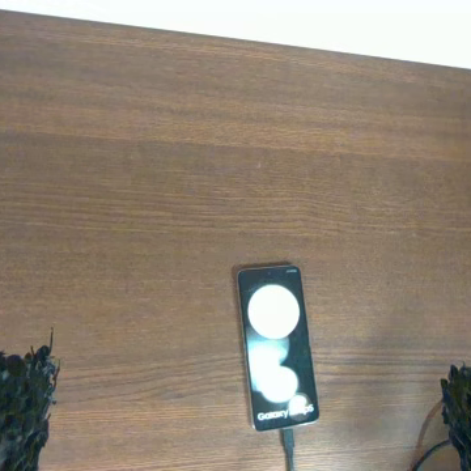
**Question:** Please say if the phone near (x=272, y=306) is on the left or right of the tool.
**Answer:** Right.

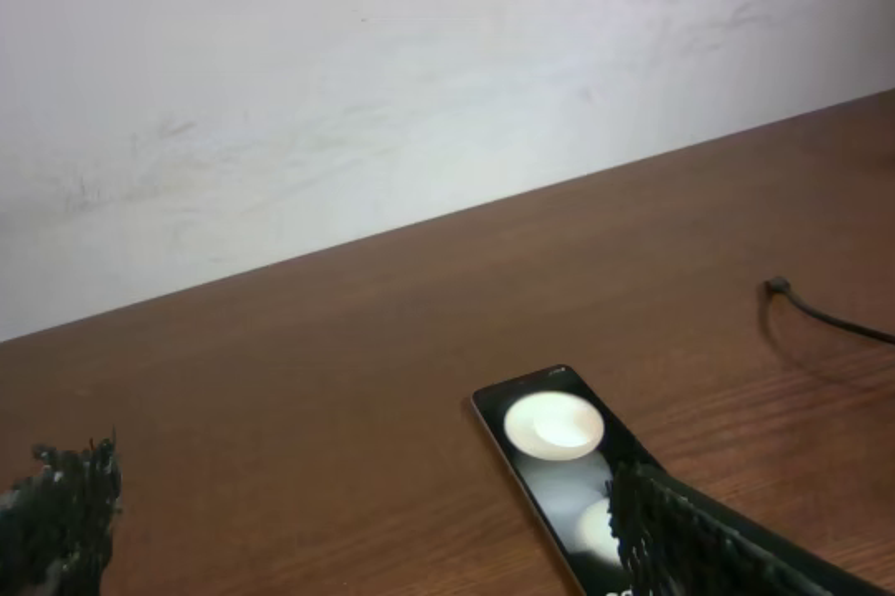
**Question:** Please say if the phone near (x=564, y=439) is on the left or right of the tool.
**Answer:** Right.

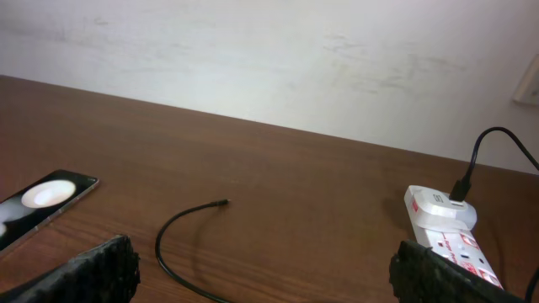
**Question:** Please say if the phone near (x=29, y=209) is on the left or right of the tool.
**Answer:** Left.

